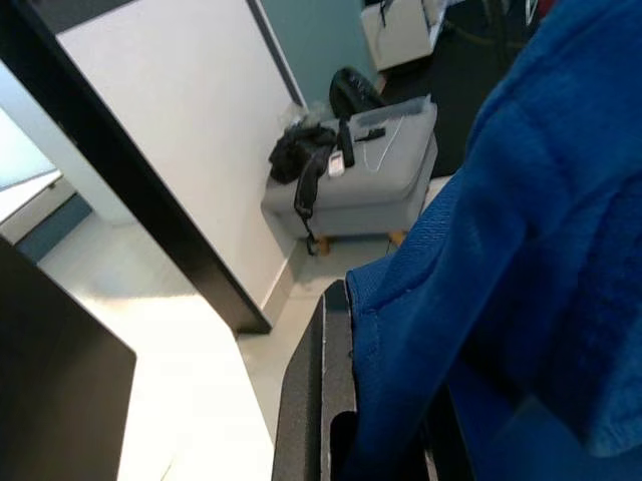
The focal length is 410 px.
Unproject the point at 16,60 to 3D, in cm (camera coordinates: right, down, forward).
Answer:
(-62.3, -36.4, 82.8)

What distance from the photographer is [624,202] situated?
0.199 ft

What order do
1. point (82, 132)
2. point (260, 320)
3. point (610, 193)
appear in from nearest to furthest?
point (610, 193), point (82, 132), point (260, 320)

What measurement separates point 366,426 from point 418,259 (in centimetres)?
2.9

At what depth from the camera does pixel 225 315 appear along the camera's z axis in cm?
121.9

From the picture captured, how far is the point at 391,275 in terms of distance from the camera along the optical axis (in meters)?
0.075

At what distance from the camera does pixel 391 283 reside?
73mm

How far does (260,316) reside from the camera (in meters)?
1.200

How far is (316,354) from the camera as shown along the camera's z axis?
0.074 meters

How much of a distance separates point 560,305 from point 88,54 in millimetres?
1029

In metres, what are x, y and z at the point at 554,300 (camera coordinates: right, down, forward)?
(0.038, 0.010, 0.067)

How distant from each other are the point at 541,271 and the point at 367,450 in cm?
4.0

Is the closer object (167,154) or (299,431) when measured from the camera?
(299,431)

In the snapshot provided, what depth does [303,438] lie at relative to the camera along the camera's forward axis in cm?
6.3

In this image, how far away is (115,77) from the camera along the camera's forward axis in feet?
2.932

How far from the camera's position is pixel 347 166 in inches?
45.93

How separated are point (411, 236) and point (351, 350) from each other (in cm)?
2.4

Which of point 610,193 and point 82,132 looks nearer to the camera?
point 610,193

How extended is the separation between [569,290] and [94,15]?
3.549 feet

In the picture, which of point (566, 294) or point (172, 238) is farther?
point (172, 238)

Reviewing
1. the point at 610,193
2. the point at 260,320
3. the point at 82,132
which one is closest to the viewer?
the point at 610,193

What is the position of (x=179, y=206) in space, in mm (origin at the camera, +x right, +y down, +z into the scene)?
(-351, -79, 995)

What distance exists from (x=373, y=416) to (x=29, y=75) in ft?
3.476
